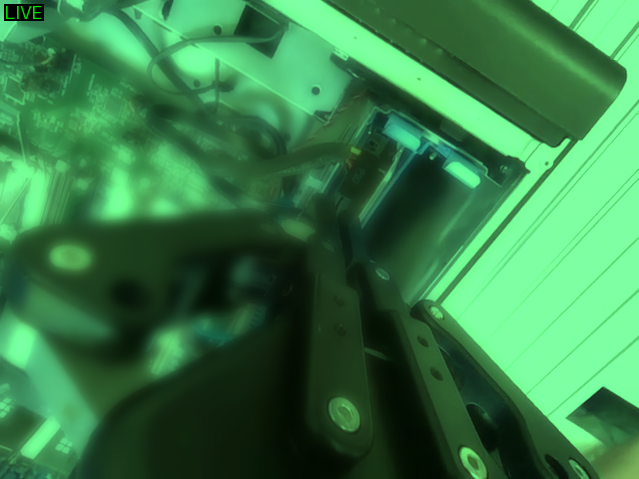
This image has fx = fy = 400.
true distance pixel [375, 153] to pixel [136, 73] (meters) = 0.237
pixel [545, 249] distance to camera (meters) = 0.344
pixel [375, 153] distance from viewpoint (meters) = 0.177
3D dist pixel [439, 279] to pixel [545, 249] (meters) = 0.212
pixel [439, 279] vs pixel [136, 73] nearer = pixel [439, 279]
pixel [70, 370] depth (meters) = 0.063
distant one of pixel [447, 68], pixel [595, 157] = pixel [595, 157]
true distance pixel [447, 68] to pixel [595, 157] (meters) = 0.237
